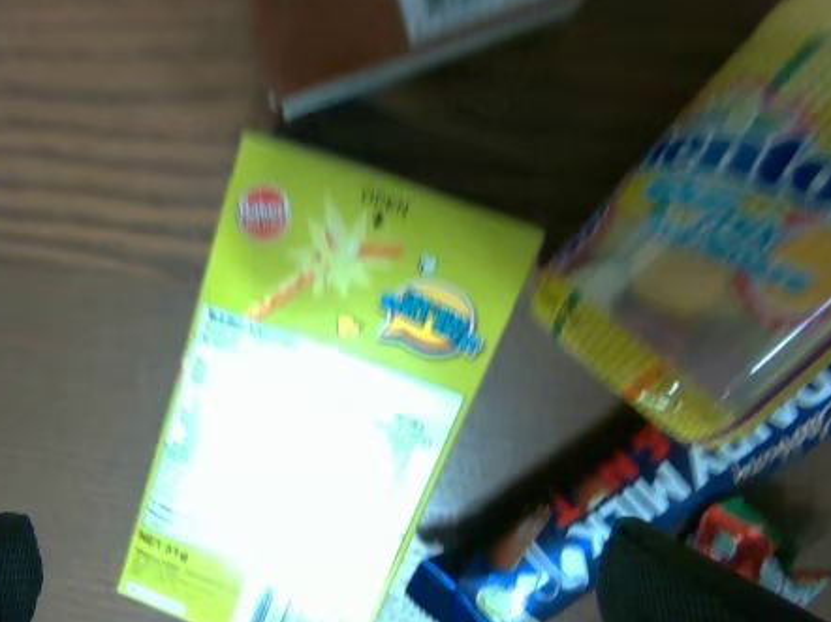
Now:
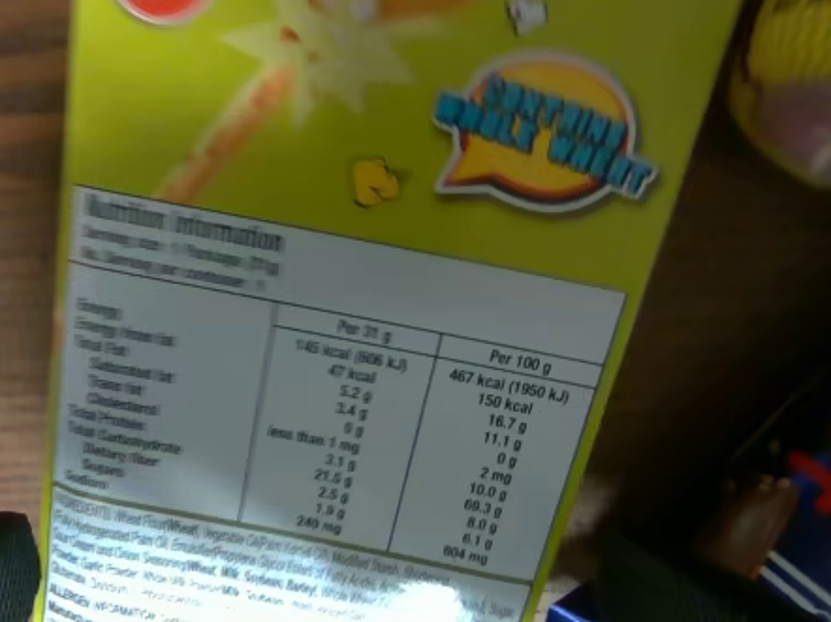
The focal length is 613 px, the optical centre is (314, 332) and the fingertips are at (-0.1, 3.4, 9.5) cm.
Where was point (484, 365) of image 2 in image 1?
[392, 421]
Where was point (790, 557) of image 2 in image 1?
[541, 547]
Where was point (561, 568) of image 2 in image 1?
[438, 541]
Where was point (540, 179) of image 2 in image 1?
[426, 342]
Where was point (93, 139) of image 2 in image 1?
[216, 284]
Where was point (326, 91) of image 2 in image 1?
[330, 283]
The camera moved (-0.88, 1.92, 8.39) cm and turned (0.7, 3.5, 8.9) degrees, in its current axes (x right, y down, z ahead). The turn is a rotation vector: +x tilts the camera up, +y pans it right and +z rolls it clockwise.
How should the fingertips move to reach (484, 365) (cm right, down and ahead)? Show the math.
In image 1: (392, 421)
Lens distortion: small
With the camera's turn undone = (392, 421) rotated by (-0.7, -3.5, -8.9) degrees = (368, 418)
Disparity in x = 368 - 484 = -116 px
Pixels from centre = 368 - 314 = 54 px
Depth = (focal length · move right - pixels from centre · move ahead) / disparity = (613 · (-0.88) - 54 · 8.39) / (-116) = (-539.44 - 453.06) / (-116) = -992.5 / (-116) = 8.6 cm
Right of the camera = (x - centre x) · depth / focal length = (484 - 314) · 8.6 / 613 = 2.4 cm
Down from the camera = (y - centre y) · depth / focal length = (365 - 332) · 8.6 / 613 = 0.5 cm
From the fingertips = (right, down, depth) - fingertips = (2.4, 0.5, 8.6) - (-0.1, 3.4, 9.5) = (2.5, -2.9, -0.9) cm
Between the fingers? no
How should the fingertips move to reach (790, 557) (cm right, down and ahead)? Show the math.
In image 1: (541, 547)
Lens distortion: small
With the camera's turn undone = (541, 547) rotated by (-0.7, -3.5, -8.9) degrees = (531, 516)
Disparity in x = 531 - 790 = -259 px
Pixels from centre = 531 - 314 = 217 px
Depth = (focal length · move right - pixels from centre · move ahead) / disparity = (613 · (-0.88) - 217 · 8.39) / (-259) = (-539.44 - 1820.63) / (-259) = -2360.07 / (-259) = 9.1 cm
Right of the camera = (x - centre x) · depth / focal length = (790 - 314) · 9.1 / 613 = 7.1 cm
Down from the camera = (y - centre y) · depth / focal length = (557 - 332) · 9.1 / 613 = 3.3 cm
From the fingertips = (right, down, depth) - fingertips = (7.1, 3.3, 9.1) - (-0.1, 3.4, 9.5) = (7.2, -0.1, -0.4) cm
Between the fingers? no
